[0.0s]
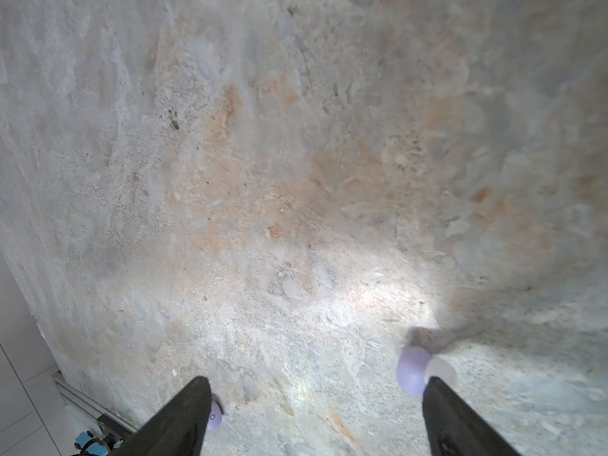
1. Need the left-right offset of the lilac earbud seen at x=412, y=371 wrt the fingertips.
1.8 inches right.
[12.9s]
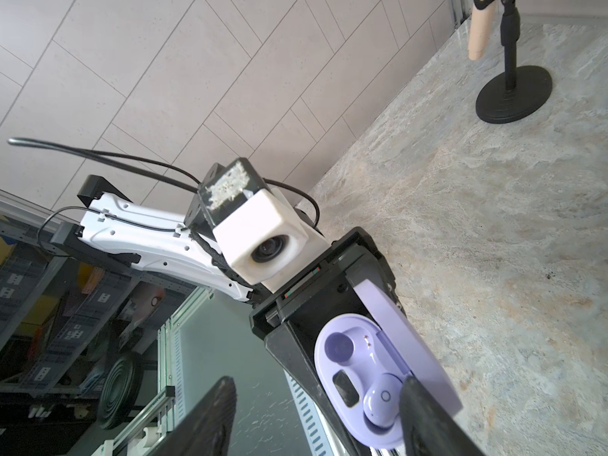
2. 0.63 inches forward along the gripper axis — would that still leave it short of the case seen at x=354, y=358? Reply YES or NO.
YES.
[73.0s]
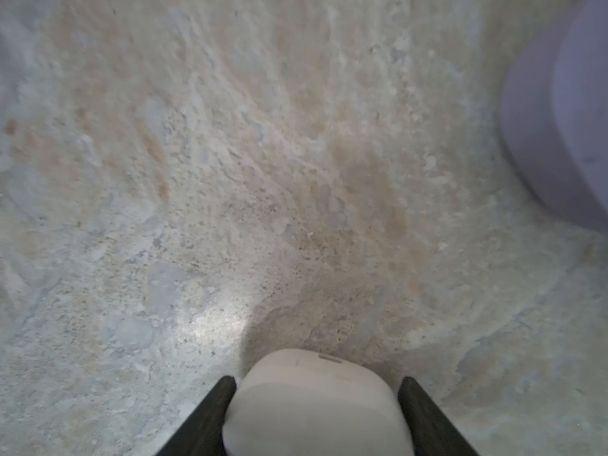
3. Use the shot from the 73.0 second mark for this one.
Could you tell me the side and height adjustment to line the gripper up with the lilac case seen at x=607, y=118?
2.7 inches right; 3.4 inches up.
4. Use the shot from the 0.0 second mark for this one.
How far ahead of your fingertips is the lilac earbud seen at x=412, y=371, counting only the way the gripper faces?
0.6 inches.
